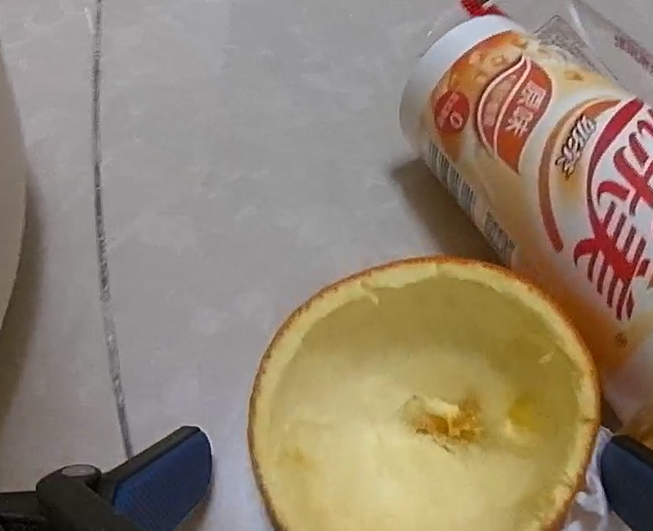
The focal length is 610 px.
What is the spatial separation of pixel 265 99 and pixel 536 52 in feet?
0.332

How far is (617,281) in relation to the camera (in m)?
0.127

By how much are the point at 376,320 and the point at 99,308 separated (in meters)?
0.085

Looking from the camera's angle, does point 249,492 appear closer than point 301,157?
Yes

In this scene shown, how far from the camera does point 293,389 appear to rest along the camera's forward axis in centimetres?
13.4

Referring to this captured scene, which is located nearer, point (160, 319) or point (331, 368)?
point (331, 368)

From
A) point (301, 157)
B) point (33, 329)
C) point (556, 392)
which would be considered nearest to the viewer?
point (556, 392)

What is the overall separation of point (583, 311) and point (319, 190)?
0.316 feet

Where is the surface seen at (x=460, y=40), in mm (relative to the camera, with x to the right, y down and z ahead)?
(37, -66, 167)

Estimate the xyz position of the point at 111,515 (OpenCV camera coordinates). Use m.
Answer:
(-0.031, 0.034, 0.078)

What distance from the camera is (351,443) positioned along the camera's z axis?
0.137m

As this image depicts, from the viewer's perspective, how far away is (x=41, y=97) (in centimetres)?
21.6

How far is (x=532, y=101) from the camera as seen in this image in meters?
0.149

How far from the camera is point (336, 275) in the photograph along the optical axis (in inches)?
7.16

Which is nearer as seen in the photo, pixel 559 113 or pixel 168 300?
pixel 559 113

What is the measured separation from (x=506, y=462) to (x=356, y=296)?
5.2 cm

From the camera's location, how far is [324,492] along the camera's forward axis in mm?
130

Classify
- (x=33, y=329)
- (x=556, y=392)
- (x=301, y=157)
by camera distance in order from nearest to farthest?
(x=556, y=392) → (x=33, y=329) → (x=301, y=157)

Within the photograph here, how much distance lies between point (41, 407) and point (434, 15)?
220 mm

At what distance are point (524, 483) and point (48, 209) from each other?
0.165 metres

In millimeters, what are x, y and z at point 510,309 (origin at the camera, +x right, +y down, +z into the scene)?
(42, 10, 135)

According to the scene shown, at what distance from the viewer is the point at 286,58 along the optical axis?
232 millimetres

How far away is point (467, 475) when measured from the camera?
0.133 meters
